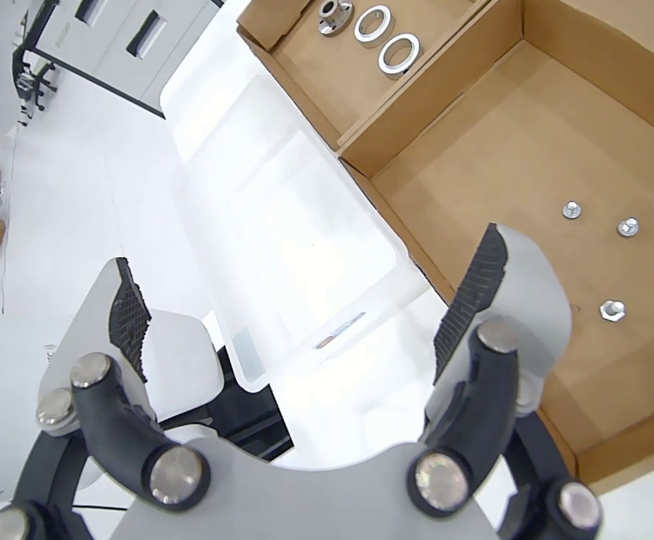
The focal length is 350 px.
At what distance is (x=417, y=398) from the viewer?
33.6cm

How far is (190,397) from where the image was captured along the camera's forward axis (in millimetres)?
482

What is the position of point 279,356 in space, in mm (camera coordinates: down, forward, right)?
(102, 427, -61)

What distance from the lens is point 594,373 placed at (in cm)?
26.3

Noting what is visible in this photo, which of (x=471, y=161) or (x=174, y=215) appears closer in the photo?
(x=471, y=161)

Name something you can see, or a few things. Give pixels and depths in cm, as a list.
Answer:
- small sticker (339, 329): 33.2 cm
- flanged hub (328, 15): 44.8 cm

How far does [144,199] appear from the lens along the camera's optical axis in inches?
82.77

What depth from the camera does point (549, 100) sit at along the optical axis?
301 millimetres

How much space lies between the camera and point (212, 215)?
0.478m

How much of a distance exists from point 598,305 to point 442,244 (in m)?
0.131

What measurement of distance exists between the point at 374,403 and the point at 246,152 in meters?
0.353

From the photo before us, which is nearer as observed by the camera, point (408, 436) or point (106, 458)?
point (106, 458)

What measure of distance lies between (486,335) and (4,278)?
15.475 feet

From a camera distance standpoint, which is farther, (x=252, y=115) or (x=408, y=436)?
(x=252, y=115)

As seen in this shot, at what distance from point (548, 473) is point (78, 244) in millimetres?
3118

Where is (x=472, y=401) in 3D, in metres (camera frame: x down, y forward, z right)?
(0.025, 0.069, 0.027)

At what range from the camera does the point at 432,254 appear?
0.341 metres

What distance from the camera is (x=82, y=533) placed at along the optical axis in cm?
6.7
